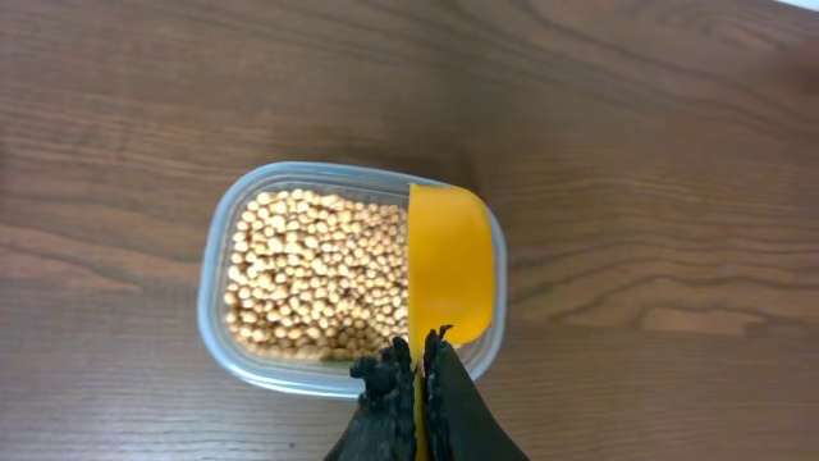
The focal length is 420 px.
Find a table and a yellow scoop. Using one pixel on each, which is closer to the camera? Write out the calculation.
Table: at (128, 77), depth: about 28.5 cm
Yellow scoop: at (451, 277), depth: about 13.5 cm
Comparison: 13.5 < 28.5
Closer to the camera: yellow scoop
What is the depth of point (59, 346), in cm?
24.6
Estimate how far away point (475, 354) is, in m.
0.227
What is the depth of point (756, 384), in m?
0.347
